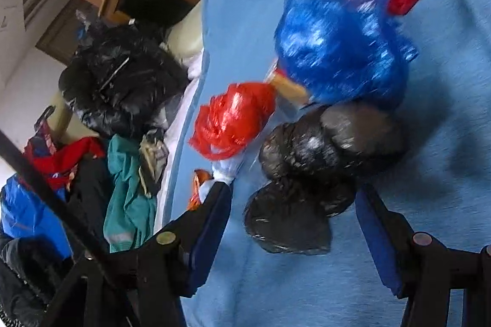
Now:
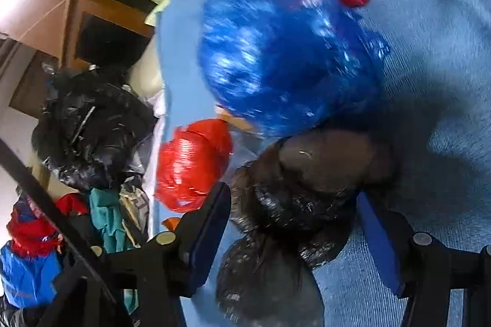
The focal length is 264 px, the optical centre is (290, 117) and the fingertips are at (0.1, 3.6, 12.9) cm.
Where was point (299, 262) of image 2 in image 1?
[318, 204]
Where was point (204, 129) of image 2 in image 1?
[255, 90]
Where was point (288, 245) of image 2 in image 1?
[311, 189]
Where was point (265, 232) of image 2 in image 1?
[293, 178]
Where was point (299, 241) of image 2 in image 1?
[319, 190]
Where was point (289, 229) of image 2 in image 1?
[314, 178]
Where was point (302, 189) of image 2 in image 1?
[332, 146]
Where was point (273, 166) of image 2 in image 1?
[313, 124]
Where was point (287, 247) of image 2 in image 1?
[310, 191]
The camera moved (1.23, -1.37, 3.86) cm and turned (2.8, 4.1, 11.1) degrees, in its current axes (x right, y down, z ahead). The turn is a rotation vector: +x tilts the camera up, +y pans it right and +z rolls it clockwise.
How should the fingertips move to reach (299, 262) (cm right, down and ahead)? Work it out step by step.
In image 1: (318, 204)
Lens distortion: too large to triangulate
Depth by eye ≈ 11.2 cm
Right of the camera ≈ 0.4 cm
Down from the camera ≈ 6.9 cm
Offset = (right, down, depth) - fingertips = (0.4, 6.9, 11.2) - (0.1, 3.6, 12.9) = (0.3, 3.3, -1.7) cm
Between the fingers? no
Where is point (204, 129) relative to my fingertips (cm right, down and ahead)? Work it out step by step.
In image 1: (255, 90)
Lens distortion: too large to triangulate
Depth by eye ≈ 17.3 cm
Right of the camera ≈ -5.8 cm
Down from the camera ≈ 0.8 cm
Offset = (right, down, depth) - fingertips = (-5.8, 0.8, 17.3) - (0.1, 3.6, 12.9) = (-5.9, -2.8, 4.4) cm
Between the fingers? no
